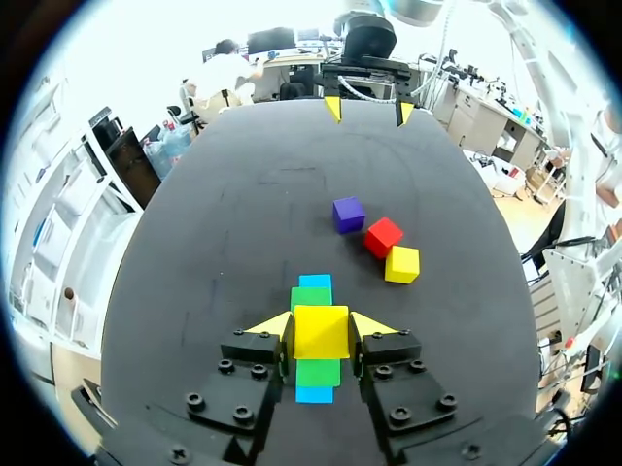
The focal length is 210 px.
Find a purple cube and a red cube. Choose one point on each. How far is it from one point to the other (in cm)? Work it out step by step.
Purple cube: at (348, 214), depth ≈ 23.3 cm
Red cube: at (383, 235), depth ≈ 21.6 cm
Gap across the image ≈ 4.4 cm
Depth gap = 23.3 - 21.6 = 1.7 cm
Distance = √(gap across the image² + depth gap²) = √(4.4² + 1.7²) = 4.7 cm
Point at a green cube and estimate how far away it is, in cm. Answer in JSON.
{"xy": [314, 373], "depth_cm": 11.9}
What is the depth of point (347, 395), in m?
0.15
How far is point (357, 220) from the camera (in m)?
0.24
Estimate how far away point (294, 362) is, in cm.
17.1
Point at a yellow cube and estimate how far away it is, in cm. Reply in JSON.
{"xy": [400, 267], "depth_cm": 19.5}
